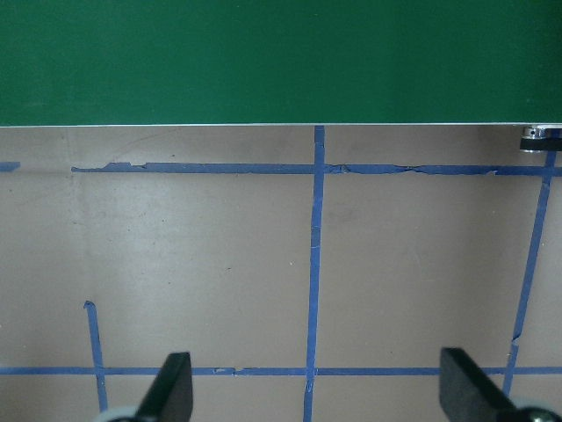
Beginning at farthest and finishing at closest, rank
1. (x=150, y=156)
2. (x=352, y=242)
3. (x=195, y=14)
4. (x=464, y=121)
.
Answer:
(x=352, y=242) > (x=150, y=156) > (x=464, y=121) > (x=195, y=14)

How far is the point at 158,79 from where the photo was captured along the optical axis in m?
0.32

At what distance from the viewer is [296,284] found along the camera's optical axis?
447 millimetres

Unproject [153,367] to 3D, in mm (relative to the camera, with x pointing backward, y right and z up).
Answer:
(-471, -155, -184)

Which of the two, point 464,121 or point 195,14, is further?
point 464,121

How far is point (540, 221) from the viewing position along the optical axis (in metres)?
0.43

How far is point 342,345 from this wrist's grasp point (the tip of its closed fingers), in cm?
32.8

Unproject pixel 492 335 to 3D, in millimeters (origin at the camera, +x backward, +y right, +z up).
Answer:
(-467, 238, -147)

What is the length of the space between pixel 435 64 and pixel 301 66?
10.7 cm

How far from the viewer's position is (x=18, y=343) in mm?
460

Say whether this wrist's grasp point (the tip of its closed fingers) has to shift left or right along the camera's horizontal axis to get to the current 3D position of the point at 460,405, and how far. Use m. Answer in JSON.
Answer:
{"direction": "right", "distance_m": 0.045}

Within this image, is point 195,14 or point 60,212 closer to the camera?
point 195,14

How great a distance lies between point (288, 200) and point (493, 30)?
23.3 centimetres

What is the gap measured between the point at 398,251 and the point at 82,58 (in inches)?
13.68

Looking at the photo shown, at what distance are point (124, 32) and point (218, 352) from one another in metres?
0.34

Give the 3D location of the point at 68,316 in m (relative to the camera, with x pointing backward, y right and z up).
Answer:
(-0.452, -0.243, -0.120)

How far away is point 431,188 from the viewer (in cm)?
42.1

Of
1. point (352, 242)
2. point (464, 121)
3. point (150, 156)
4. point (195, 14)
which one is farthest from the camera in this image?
point (352, 242)

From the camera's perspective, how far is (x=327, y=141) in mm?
407

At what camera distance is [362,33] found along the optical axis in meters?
0.32

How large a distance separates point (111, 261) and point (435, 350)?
1.239ft

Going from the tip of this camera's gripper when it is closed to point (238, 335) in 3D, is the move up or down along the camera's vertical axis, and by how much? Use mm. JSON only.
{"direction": "down", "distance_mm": 85}

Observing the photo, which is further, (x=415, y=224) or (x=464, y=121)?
(x=415, y=224)

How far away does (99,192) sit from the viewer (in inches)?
16.43

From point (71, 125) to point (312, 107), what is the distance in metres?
0.20

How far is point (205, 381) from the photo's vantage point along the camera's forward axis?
477 millimetres

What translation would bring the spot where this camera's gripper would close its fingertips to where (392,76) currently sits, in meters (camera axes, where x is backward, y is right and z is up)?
(-0.164, 0.073, 0.165)
